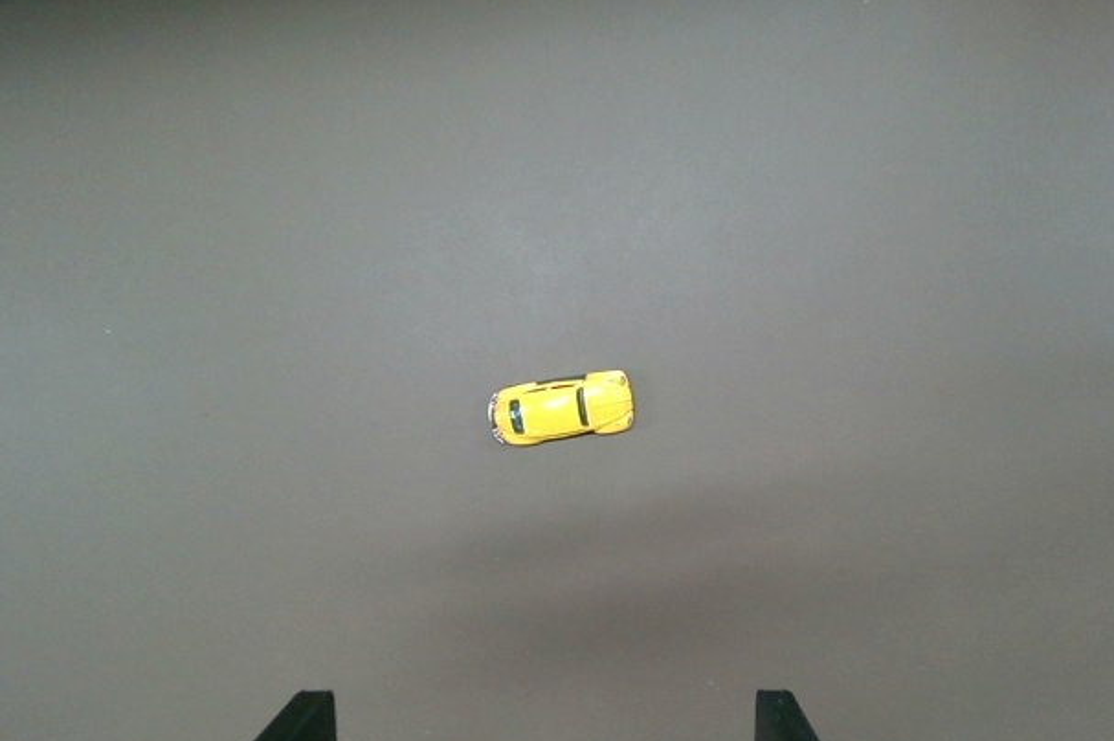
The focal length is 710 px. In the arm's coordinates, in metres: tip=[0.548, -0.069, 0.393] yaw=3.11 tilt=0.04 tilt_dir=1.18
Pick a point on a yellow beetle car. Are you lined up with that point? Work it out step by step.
Yellow beetle car: pixel (540, 411)
Where the gripper would land: (588, 446)
Gap right in the picture ≈ -0.034 m
Gap up in the picture ≈ 0.031 m
Picture right, in the arm's axes = (cos(yaw), sin(yaw)) = (cos(3.11), sin(3.11)) = (-1.000, 0.032)
Picture up, in the arm's axes = (-sin(yaw), cos(yaw)) = (-0.032, -1.000)
Move = gap right · picture right + gap up · picture up = -0.034 · (-1.000, 0.032) + 0.031 · (-0.032, -1.000) = (0.033, -0.032) m
Target = tip + move = (0.548, -0.069) + (0.033, -0.032) = (0.581, -0.101) m
Distance to move = √(0.033² + (-0.032)²) = 0.046 m
Lined up (within 0.02 m)? 0.046 ≥ 0.02, so no
